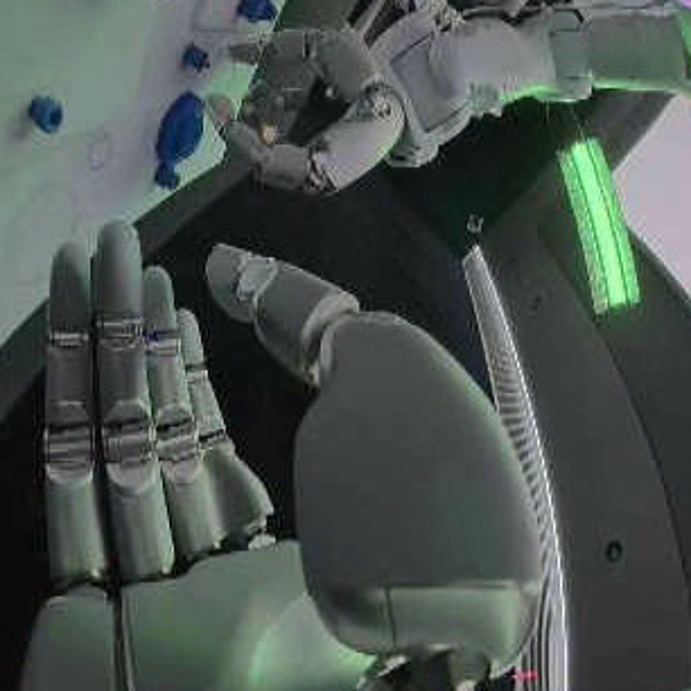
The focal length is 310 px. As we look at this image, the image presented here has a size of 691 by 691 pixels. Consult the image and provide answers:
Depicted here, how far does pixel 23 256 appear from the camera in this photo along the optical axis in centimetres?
11.9

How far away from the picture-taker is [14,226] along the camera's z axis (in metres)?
0.10

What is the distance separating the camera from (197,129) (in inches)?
9.54

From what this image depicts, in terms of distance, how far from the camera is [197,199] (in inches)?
16.47

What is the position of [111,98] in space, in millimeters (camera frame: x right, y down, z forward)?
(-142, -135, 134)

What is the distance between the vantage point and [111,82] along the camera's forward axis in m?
0.13

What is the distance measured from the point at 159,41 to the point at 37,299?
0.18 meters

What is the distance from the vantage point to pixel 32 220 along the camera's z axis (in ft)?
0.38

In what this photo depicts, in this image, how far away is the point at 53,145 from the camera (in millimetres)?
106

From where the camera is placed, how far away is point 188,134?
0.23 meters

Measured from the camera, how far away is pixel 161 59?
0.522 feet

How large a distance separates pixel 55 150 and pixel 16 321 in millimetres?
110

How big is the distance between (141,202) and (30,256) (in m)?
0.14

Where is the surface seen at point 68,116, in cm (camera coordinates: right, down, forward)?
(-14.9, -11.2, 10.7)

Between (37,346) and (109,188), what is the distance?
13.9 centimetres

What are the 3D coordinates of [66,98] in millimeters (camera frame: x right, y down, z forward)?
(-143, -116, 99)
